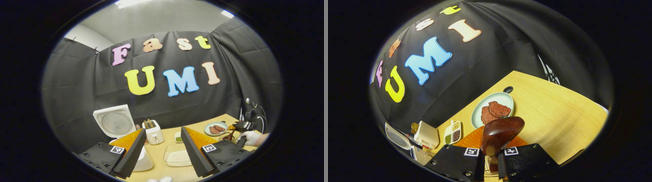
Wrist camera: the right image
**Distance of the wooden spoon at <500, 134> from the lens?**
5.2 cm.

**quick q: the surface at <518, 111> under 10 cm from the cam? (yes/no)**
No.

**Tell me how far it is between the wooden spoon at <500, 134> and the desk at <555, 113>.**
22.1 cm.

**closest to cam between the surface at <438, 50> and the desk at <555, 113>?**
The desk at <555, 113>.

